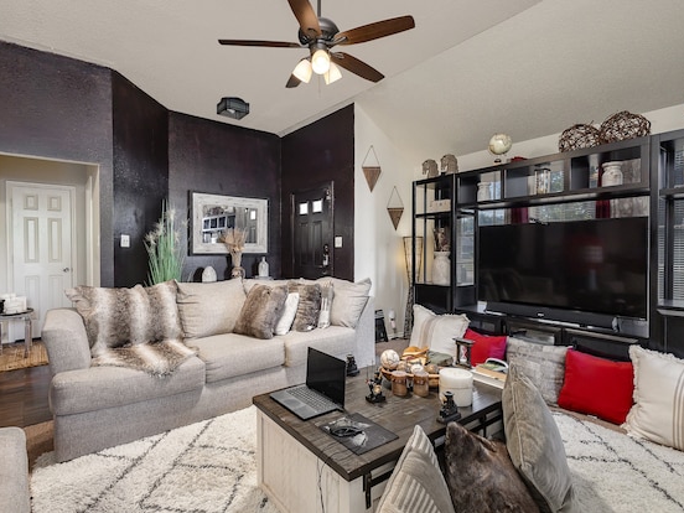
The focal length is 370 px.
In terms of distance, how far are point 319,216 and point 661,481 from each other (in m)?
3.93

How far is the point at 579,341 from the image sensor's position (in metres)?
2.86

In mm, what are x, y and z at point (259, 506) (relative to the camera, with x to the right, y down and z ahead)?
(-375, 1129, 1657)

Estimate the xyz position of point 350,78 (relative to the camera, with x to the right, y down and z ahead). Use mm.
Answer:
(78, -1808, 3711)

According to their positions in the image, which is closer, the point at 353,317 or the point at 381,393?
the point at 381,393

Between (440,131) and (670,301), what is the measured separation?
8.53 ft

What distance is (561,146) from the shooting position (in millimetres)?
3110

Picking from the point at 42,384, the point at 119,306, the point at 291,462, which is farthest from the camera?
the point at 42,384

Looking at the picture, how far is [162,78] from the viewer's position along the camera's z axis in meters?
3.74

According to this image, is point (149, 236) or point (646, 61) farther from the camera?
point (149, 236)

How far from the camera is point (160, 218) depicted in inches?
175

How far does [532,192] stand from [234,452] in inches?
126

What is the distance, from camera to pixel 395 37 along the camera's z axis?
297 centimetres

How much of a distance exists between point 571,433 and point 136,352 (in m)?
2.83

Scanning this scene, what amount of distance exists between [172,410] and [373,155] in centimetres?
345

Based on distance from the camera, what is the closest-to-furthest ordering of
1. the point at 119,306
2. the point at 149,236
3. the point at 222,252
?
the point at 119,306 < the point at 149,236 < the point at 222,252

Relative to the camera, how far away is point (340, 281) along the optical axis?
3.56 m

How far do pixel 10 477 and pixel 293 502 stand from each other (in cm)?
100

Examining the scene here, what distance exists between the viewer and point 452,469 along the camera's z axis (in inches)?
49.3

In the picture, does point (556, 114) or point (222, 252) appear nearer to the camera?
point (556, 114)

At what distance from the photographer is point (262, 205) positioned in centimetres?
536

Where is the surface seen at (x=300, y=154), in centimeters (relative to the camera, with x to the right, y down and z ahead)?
(-60, -145, 518)

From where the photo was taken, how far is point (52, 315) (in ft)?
7.44
